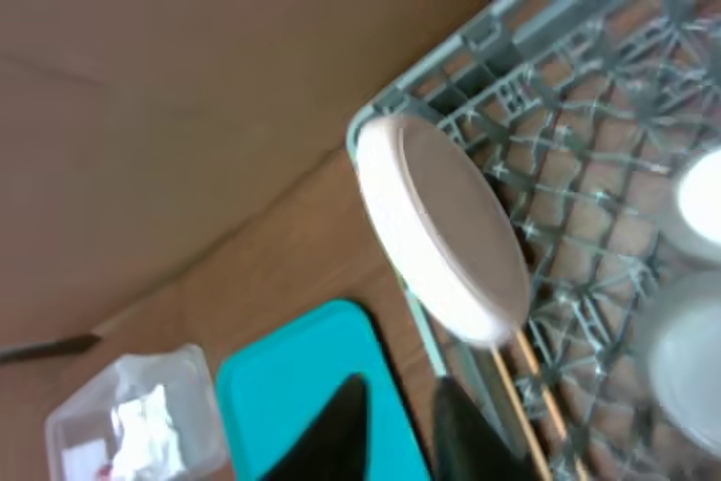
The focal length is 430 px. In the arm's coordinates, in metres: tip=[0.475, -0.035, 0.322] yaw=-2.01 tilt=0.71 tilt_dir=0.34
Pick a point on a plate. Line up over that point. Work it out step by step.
Plate: pixel (442, 229)
Going straight down, the gripper lands at: (593, 300)
Offset right in the picture ≈ -0.058 m
Offset up in the picture ≈ 0.049 m
Picture right, in the arm's axes = (cos(yaw), sin(yaw)) = (cos(-2.01), sin(-2.01)) = (-0.425, -0.905)
Picture up, in the arm's axes = (-sin(yaw), cos(yaw)) = (0.905, -0.425)
Move = offset right × picture right + offset up × picture up = -0.058 × (-0.425, -0.905) + 0.049 × (0.905, -0.425) = (0.069, 0.032) m
Target = tip + move = (0.475, -0.035) + (0.069, 0.032) = (0.544, -0.003) m
Distance to move = √(0.069² + 0.032²) = 0.076 m
Already lined up (within 0.02 m)? 0.076 ≥ 0.02, so no
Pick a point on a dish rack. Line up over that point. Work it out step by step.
Dish rack: pixel (578, 120)
Going straight down, the gripper lands at: (593, 300)
Offset right in the picture ≈ -0.010 m
Offset up in the picture ≈ 0.155 m
Picture right, in the arm's axes = (cos(yaw), sin(yaw)) = (cos(-2.01), sin(-2.01)) = (-0.425, -0.905)
Picture up, in the arm's axes = (-sin(yaw), cos(yaw)) = (0.905, -0.425)
Move = offset right × picture right + offset up × picture up = -0.010 × (-0.425, -0.905) + 0.155 × (0.905, -0.425) = (0.145, -0.057) m
Target = tip + move = (0.475, -0.035) + (0.145, -0.057) = (0.620, -0.092) m
Distance to move = √(0.145² + (-0.057)²) = 0.156 m
Already lined up (within 0.02 m)? 0.156 ≥ 0.02, so no
